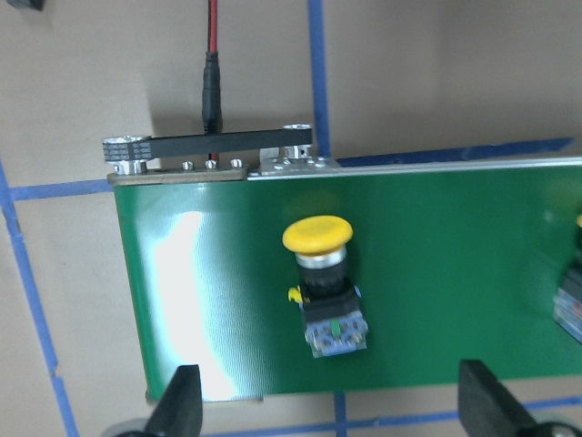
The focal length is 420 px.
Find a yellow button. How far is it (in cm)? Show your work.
Location: (314, 236)
Endpoints: (283, 235), (352, 235)
Size in pixels = 352 − 283 = 69 px
True size ≈ 4.1 cm
Distance = focal length × true size / size in pixels = 420 × 4.1 / 69 = 25.0 cm
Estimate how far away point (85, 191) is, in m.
0.316
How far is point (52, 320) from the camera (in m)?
0.345
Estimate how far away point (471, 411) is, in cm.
13.4
